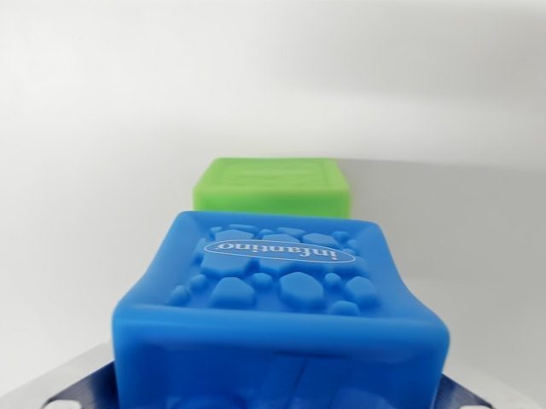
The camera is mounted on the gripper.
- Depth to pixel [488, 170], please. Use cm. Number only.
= 19.0
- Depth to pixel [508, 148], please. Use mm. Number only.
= 187
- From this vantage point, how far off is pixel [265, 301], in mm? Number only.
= 78
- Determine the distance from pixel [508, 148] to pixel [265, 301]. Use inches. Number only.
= 6.1
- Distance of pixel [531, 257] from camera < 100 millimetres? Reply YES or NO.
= NO.
